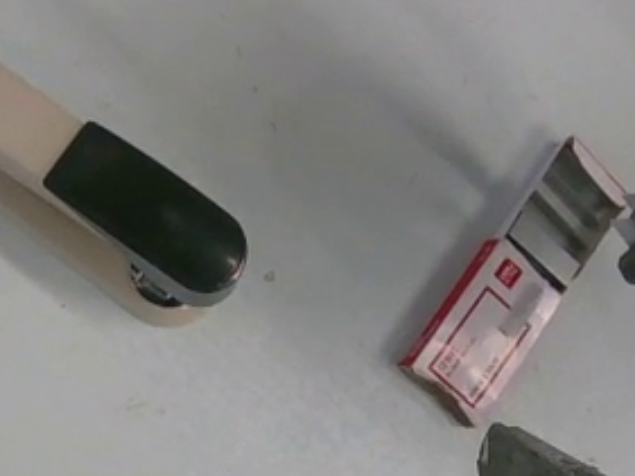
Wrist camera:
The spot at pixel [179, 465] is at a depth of 12.3 inches.
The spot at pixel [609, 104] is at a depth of 16.2 inches.
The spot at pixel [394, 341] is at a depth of 14.0 inches.
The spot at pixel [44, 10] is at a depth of 12.4 inches.
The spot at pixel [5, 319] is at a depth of 11.6 inches.
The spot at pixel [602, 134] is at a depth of 16.1 inches.
